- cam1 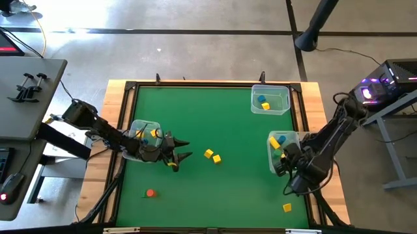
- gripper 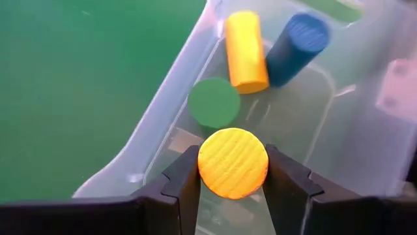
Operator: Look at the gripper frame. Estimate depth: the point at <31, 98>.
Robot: 19.0cm
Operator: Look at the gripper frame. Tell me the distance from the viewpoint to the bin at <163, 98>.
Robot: 19.2cm
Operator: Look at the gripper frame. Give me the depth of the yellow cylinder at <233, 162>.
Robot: 8.8cm
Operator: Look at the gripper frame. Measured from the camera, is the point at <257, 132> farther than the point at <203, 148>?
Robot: yes
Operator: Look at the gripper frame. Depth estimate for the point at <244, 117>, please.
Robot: 19.1cm
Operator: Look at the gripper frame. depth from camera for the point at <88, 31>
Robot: 20.0cm
